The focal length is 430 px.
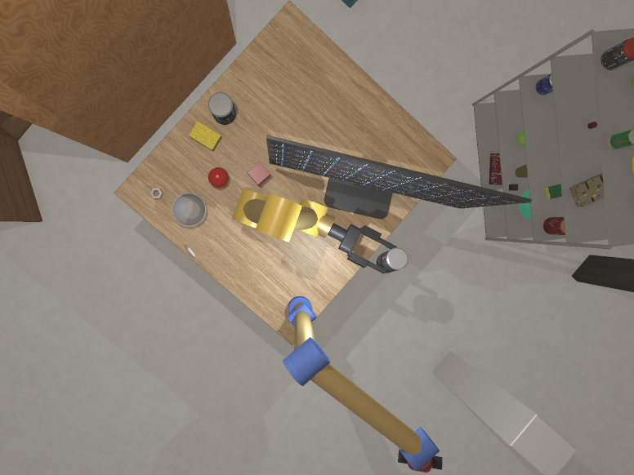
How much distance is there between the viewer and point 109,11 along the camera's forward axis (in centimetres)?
129.7

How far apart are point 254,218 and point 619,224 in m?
1.330

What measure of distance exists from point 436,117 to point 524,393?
1.692m

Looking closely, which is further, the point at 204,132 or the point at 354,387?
the point at 204,132

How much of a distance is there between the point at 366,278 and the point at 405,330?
37.9 centimetres

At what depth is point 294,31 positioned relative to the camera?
1.396 metres

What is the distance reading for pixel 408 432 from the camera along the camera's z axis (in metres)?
0.887

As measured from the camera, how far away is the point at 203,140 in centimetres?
135.0

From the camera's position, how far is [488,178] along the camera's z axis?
2.443 m

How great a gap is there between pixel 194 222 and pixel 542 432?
4.991 feet

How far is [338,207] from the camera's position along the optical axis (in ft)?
4.649

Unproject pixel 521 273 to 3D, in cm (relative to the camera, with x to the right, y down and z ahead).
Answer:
(119.2, 21.2, 248.8)

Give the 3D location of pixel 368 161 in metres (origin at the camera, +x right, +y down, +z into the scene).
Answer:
(0.112, -0.167, 0.934)

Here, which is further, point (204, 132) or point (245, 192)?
point (204, 132)

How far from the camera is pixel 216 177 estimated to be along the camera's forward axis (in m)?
1.327

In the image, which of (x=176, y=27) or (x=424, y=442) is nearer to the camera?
(x=424, y=442)

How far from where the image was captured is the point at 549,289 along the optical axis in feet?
8.224
